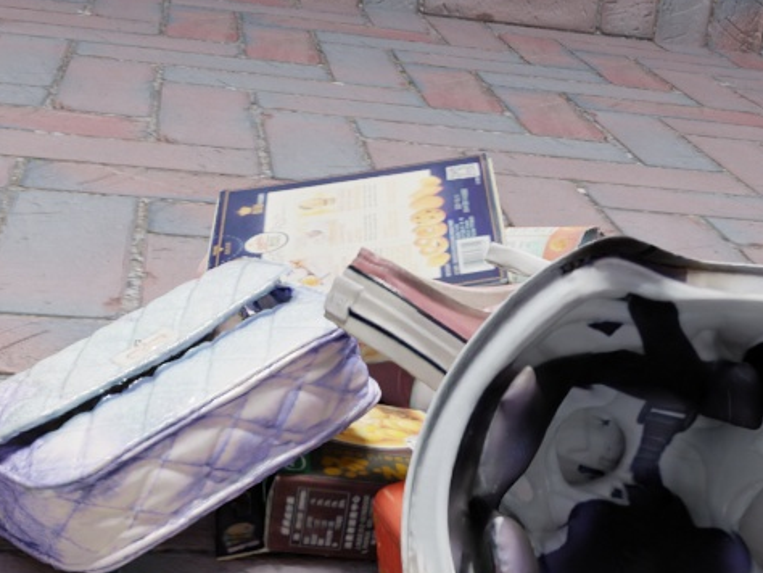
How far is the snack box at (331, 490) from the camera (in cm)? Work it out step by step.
Edge pixels: (215, 554), (423, 418)
True span parallel to the image plane ≈ 13.1 cm
Span in the image = √((423 − 215)² + (554 − 418)²) = 249 px
Focal length ≈ 1480 px
Depth = focal length × true span / span in the image = 1480 × 13.1 / 249 = 77.9 cm
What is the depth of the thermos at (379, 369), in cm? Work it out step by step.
Edge pixels: (202, 262), (413, 402)
True span parallel to the image plane ≈ 16.6 cm
Span in the image = √((413 − 202)² + (402 − 262)²) = 253 px
Depth = focal length × true span / span in the image = 1480 × 16.6 / 253 = 97.1 cm
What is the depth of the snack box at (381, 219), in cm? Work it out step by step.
Edge pixels: (212, 231), (505, 221)
True span parallel to the image plane ≈ 18.1 cm
Span in the image = √((505 − 212)² + (231 − 221)²) = 293 px
Depth = focal length × true span / span in the image = 1480 × 18.1 / 293 = 91.4 cm
